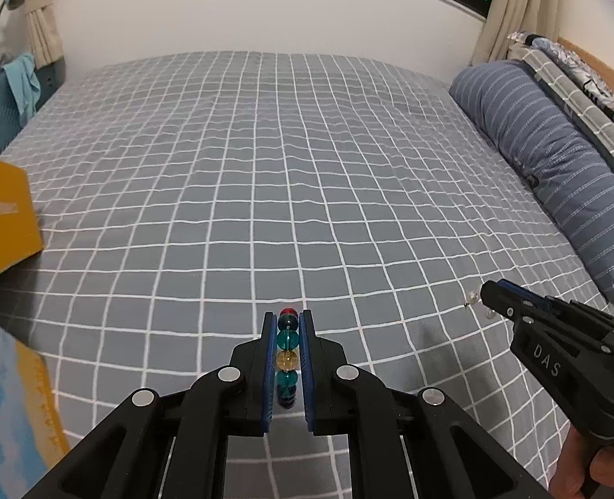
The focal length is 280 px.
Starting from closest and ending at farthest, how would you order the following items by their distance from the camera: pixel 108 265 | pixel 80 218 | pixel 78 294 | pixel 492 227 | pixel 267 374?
1. pixel 267 374
2. pixel 78 294
3. pixel 108 265
4. pixel 80 218
5. pixel 492 227

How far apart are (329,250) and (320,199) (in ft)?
0.309

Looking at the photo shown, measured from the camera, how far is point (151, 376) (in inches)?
7.32

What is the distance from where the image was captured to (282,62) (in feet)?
2.393

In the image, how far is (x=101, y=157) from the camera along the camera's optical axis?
391mm

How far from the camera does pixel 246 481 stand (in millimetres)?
149

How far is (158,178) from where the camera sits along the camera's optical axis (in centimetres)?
36.5

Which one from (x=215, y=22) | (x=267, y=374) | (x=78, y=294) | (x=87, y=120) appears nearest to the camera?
(x=267, y=374)

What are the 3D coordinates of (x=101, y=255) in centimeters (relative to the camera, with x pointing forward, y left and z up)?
(25.8, 23.8, -0.6)

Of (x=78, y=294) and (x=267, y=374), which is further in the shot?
(x=78, y=294)

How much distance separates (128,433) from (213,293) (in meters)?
0.216

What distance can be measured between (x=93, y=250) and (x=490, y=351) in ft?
1.568

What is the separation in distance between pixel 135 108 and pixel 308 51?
0.618 m

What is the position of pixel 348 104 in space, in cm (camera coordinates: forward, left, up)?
(64.1, -11.3, 37.3)

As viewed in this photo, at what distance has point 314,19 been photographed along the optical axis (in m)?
0.704

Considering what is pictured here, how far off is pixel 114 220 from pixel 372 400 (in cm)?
36.7

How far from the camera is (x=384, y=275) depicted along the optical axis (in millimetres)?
301

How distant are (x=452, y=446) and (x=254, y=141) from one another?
49.8 cm

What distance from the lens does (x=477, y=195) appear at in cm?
48.0

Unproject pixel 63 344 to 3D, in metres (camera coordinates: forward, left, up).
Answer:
(0.177, 0.233, -0.092)

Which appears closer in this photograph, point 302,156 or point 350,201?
point 350,201

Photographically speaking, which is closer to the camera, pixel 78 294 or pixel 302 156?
pixel 78 294

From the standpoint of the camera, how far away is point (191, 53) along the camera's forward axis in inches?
27.31
